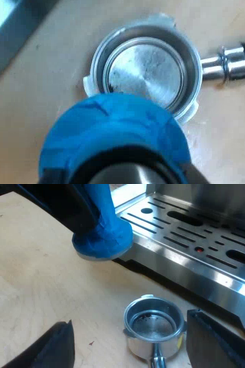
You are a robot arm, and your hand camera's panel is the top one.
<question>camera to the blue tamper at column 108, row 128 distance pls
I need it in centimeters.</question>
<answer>12.0 centimeters</answer>
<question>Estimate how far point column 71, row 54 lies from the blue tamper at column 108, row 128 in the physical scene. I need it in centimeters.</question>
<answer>15.1 centimeters</answer>
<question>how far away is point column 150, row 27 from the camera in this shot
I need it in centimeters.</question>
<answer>22.9 centimeters</answer>
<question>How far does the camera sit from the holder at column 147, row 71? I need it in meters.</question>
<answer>0.243 meters</answer>
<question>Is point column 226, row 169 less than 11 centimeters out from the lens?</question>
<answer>No</answer>
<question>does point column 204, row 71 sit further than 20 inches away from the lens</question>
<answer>No</answer>
